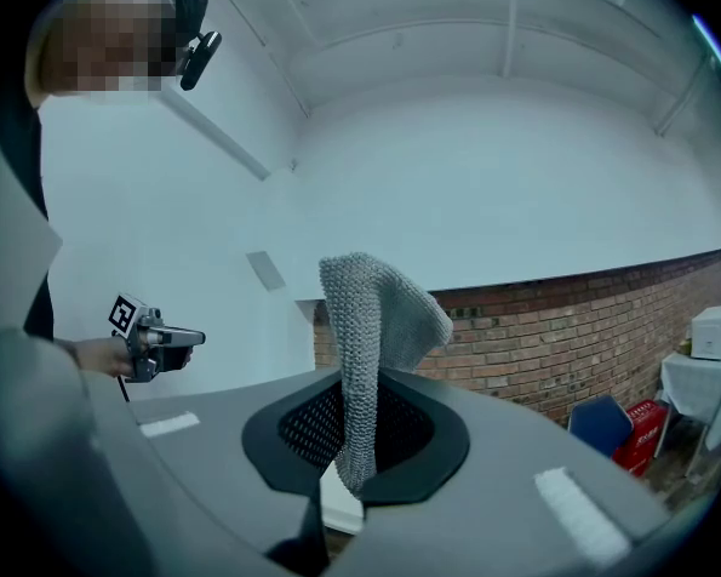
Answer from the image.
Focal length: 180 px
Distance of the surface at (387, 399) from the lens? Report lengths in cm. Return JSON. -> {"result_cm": 7.5}
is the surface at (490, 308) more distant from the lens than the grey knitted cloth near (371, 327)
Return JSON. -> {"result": true}
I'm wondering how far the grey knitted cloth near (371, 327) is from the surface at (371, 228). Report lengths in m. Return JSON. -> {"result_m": 0.850}
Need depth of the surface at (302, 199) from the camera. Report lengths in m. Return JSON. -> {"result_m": 1.043}
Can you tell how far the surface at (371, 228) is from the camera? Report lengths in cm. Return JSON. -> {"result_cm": 86.6}
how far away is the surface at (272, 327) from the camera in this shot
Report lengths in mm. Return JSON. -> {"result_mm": 914}
